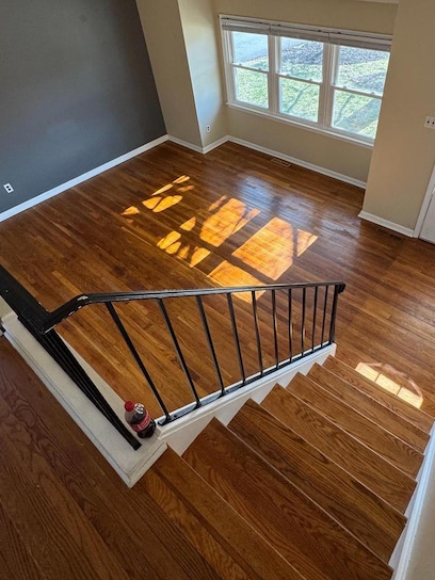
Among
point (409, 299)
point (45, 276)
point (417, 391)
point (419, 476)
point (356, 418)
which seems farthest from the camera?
point (45, 276)

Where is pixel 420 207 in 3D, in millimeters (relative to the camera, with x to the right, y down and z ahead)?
(1990, -813, 3125)

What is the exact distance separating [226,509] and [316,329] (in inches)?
68.4

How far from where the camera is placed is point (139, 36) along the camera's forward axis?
13.9ft

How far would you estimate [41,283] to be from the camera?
11.2 ft

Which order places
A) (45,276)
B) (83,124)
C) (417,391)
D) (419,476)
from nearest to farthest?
(419,476), (417,391), (45,276), (83,124)

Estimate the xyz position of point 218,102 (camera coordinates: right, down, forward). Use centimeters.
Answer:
(3, -261, 463)

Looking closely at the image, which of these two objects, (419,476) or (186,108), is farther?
(186,108)

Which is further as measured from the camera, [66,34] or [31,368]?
[66,34]

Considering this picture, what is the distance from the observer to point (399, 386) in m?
2.40

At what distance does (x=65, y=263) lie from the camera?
3.58 meters

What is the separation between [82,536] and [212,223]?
2922mm

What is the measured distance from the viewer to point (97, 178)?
463 centimetres

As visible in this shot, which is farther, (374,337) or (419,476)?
(374,337)

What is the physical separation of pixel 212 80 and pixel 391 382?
13.6 feet

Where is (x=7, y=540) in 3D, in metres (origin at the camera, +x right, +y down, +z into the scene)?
(-0.68, 0.82, 1.40)

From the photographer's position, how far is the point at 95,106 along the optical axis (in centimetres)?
430

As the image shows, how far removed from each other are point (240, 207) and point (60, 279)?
1.94m

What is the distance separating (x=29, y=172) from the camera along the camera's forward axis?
4.16 m

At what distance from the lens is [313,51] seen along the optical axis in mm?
3466

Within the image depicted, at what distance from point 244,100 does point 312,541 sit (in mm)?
4748

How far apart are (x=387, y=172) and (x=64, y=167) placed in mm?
3722

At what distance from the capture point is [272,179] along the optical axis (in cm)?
427
